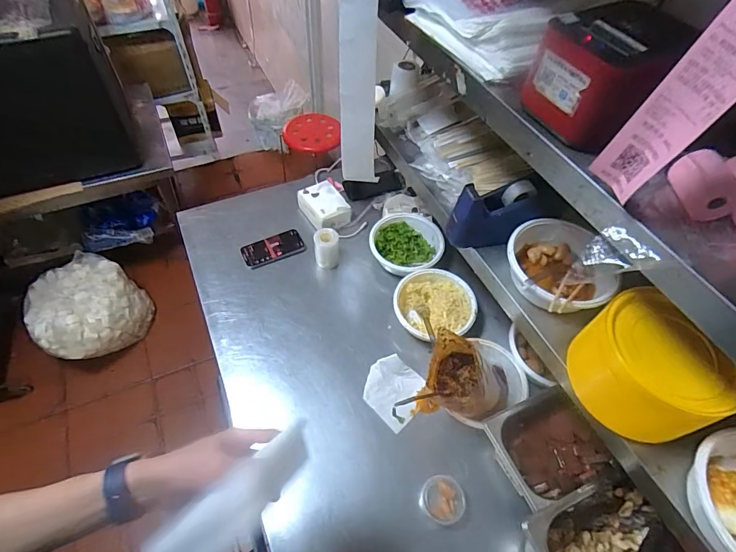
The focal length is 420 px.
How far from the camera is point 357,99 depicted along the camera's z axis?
906 mm

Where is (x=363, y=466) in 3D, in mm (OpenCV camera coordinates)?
(-8, 342, 750)

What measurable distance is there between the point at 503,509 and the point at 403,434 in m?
0.204

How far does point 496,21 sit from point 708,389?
533 mm

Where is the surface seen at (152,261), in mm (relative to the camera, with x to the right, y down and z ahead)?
(-1002, -66, 1937)

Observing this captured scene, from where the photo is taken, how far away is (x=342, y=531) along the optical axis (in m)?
0.692

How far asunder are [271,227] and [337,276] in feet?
0.738

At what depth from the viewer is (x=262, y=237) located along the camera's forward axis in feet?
3.469

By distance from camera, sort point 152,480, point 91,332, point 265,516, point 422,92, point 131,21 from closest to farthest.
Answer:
point 152,480, point 265,516, point 422,92, point 91,332, point 131,21

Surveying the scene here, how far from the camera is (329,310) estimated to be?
3.088 feet

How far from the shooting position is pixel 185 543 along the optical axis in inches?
12.60

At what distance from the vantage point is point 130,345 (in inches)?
69.04

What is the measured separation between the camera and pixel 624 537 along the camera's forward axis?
67.3cm

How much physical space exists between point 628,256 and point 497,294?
31.1cm

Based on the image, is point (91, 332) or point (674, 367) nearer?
point (674, 367)

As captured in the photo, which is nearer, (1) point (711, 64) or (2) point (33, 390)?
(1) point (711, 64)

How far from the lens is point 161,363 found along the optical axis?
1733mm

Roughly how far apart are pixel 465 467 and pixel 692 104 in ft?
2.087

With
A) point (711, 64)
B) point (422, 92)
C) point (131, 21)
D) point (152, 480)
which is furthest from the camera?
point (131, 21)

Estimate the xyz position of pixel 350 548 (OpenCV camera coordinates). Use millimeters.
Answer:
(-28, 443, 679)

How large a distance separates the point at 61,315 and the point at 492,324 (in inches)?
60.70

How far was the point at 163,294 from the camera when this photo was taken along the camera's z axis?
6.315ft
